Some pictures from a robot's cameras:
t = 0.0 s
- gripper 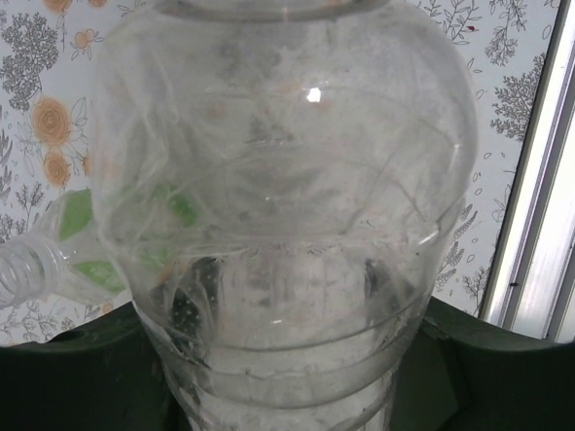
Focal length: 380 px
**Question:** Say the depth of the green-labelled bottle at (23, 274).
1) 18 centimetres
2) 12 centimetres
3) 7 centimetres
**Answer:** 1) 18 centimetres

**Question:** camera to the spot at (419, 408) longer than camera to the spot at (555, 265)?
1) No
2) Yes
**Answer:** 1) No

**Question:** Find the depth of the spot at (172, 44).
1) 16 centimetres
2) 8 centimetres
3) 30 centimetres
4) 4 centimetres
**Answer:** 3) 30 centimetres

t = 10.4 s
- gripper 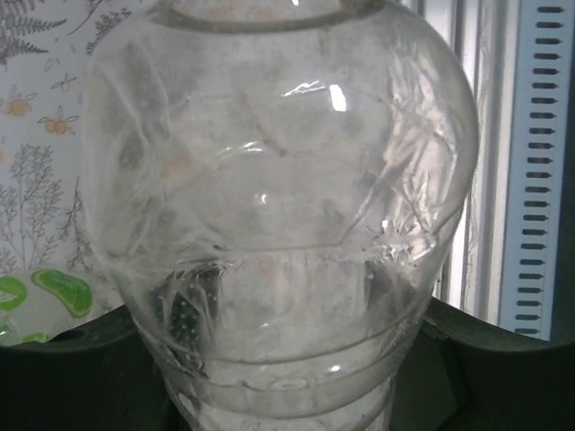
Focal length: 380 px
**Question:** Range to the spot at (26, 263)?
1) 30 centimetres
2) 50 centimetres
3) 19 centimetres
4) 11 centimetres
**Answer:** 1) 30 centimetres

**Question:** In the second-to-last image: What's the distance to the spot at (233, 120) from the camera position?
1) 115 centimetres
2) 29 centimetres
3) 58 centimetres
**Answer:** 2) 29 centimetres

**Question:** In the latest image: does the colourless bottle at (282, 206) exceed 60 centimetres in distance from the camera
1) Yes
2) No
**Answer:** 2) No

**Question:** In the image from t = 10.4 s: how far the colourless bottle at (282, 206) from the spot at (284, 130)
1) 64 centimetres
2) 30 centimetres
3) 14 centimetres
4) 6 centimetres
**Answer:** 4) 6 centimetres

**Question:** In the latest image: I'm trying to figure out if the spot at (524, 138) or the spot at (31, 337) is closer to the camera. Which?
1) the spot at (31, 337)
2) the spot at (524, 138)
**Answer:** 1) the spot at (31, 337)

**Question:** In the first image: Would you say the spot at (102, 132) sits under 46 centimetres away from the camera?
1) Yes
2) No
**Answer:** 1) Yes

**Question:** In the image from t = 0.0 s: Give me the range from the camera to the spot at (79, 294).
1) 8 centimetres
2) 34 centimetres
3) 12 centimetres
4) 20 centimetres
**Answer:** 4) 20 centimetres

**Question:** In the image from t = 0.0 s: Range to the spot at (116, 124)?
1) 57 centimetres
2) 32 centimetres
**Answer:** 2) 32 centimetres

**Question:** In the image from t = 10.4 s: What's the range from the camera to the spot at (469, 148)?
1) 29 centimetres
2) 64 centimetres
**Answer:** 1) 29 centimetres

